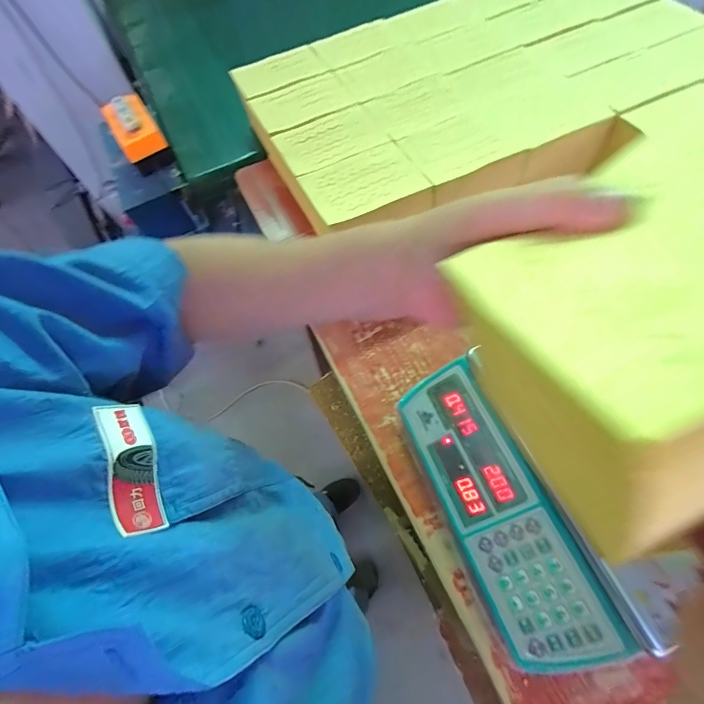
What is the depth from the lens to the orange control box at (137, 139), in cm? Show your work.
Edges: (114, 97), (160, 170)
True size across the line of sight ≈ 16.3 cm
Apparent size = √((160 - 114)² + (170 - 97)²) = 86 px
Focal length ≈ 390 px
Depth = focal length · true size / apparent size = 390 · 16.3 / 86 = 73.9 cm
